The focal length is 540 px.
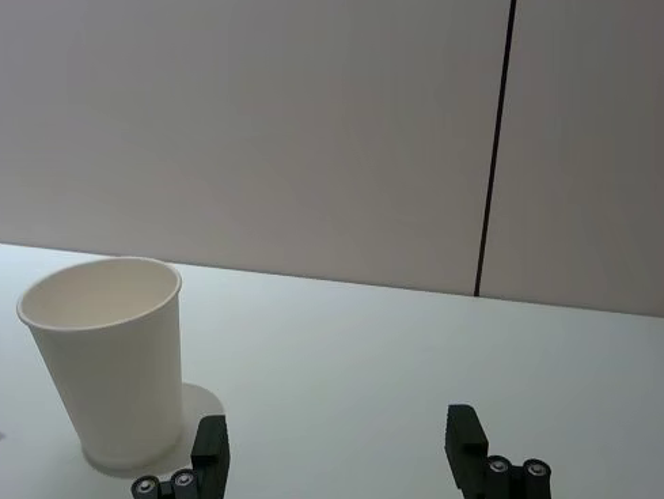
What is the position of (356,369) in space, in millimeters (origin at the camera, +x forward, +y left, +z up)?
(417, -19, -94)

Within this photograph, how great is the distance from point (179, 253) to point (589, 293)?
1.366 ft

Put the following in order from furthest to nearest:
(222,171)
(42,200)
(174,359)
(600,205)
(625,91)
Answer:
(42,200), (222,171), (600,205), (625,91), (174,359)

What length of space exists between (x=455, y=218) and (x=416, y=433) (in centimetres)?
21.1

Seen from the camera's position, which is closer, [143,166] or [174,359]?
[174,359]

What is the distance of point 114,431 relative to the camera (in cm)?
30.1

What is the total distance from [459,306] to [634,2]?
274mm

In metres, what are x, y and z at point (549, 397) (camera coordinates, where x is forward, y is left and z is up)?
(0.387, -0.158, -0.108)

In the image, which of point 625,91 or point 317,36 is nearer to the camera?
point 625,91

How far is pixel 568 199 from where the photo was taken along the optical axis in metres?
0.458

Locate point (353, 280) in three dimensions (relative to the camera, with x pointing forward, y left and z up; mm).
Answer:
(546, -22, -32)

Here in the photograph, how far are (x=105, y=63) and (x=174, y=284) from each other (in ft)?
1.014

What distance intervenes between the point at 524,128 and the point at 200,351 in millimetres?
325

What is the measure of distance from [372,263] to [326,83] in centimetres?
17.5

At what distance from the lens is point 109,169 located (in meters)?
0.567

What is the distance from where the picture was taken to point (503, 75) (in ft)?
1.434

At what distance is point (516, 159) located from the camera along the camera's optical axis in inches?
17.95

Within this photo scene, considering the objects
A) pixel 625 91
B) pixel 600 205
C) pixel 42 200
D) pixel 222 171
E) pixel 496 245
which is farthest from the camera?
pixel 42 200

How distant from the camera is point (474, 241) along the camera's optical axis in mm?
495

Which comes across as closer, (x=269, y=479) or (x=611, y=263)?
(x=269, y=479)

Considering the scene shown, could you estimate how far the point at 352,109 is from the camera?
476mm

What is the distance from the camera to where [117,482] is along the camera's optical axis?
0.314 meters

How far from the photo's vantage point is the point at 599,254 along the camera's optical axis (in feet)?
1.544
